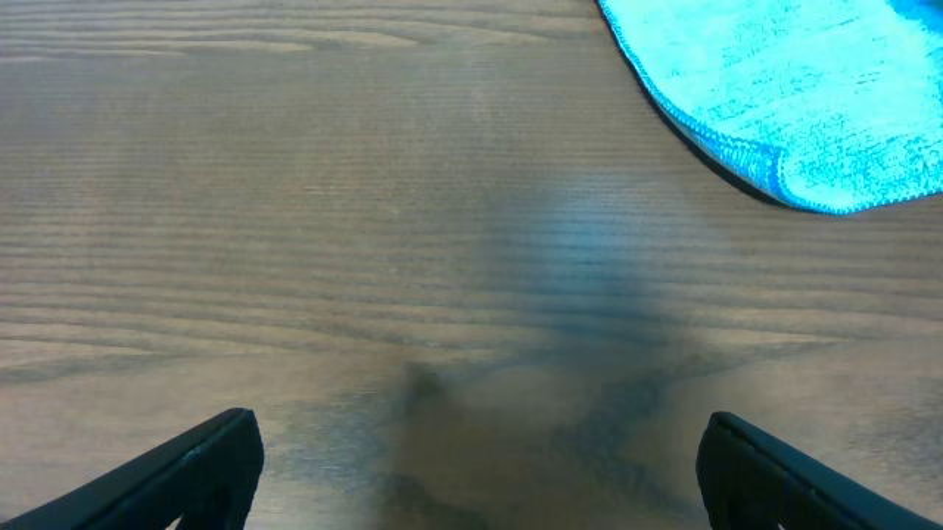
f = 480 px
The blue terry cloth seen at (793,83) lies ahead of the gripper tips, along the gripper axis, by 174 millimeters.
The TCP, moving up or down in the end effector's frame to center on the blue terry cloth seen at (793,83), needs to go 51 millimeters up.
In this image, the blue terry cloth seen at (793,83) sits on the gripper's right.
